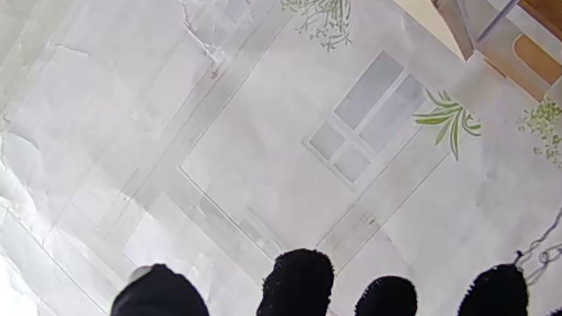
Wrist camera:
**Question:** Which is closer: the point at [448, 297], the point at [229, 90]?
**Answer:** point at [448, 297]

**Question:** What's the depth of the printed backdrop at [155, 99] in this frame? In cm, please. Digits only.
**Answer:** 75.5

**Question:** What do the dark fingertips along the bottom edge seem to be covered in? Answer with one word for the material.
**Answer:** Fabric

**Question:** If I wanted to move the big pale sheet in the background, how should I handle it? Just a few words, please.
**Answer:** Gently, to avoid more creases

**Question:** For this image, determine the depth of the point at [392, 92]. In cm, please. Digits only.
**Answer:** 63.0

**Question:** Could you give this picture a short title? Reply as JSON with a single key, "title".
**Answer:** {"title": "Black Fingertips Over a Pale Sheet Printed with a Window and Plants"}

